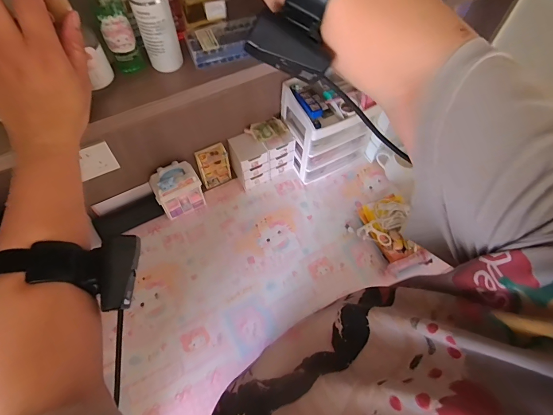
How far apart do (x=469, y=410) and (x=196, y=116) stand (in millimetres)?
772

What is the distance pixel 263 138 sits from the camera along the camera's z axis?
847mm

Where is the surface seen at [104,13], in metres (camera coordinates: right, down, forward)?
(-0.180, -0.203, 0.345)

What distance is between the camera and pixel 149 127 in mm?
757

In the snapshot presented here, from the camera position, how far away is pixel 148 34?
36.3 cm

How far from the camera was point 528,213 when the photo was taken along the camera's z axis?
7.64 inches

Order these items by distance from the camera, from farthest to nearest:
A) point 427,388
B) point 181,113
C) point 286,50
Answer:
point 181,113
point 286,50
point 427,388

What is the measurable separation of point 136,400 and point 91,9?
26.92 inches

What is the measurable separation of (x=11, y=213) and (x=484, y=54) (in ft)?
1.314

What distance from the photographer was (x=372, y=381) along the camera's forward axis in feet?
0.736

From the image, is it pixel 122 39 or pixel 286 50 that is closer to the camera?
pixel 286 50

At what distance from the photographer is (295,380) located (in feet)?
0.921

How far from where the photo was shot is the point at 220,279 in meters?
0.803

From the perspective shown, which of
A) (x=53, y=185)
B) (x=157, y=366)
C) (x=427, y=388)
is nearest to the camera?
(x=427, y=388)

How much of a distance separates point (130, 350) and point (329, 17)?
28.68 inches

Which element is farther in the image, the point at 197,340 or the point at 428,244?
the point at 197,340

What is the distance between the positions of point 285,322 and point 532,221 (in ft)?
2.090

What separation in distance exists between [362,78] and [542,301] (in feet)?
0.667

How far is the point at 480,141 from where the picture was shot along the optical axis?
0.720 feet

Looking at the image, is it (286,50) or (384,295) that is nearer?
(286,50)

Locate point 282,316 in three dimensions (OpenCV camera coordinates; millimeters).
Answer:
(15, 254, 767)

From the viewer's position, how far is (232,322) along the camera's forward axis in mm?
758

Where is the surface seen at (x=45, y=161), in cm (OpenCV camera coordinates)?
(-21.2, -4.2, 30.3)
